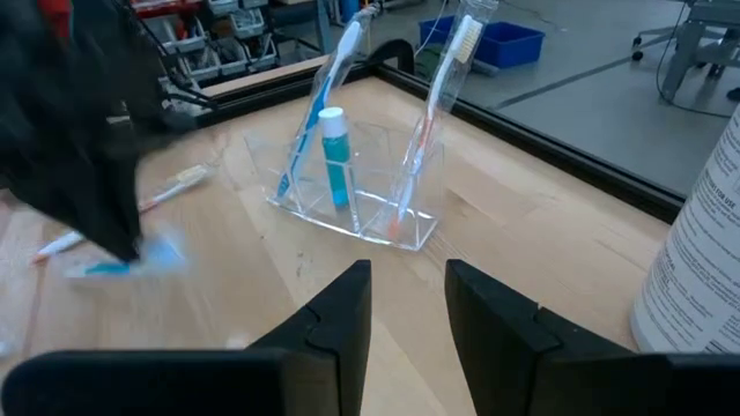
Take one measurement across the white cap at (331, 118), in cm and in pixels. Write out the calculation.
Physical size ≈ 2.5 cm
Opposite edges: (329, 108), (335, 136)
Size in pixels = √((335 − 329)² + (136 − 108)²) = 29 px
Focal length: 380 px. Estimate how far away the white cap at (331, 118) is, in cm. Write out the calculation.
Distance from the camera = focal length × physical size / size in pixels = 380 × 2.5 / 29 = 32.8 cm
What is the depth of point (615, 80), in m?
2.604
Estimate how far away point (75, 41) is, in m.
0.211
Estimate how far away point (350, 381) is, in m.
0.070
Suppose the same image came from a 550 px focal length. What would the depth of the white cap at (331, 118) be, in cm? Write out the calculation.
Distance from the camera = focal length × physical size / size in pixels = 550 × 2.5 / 29 = 47.4 cm
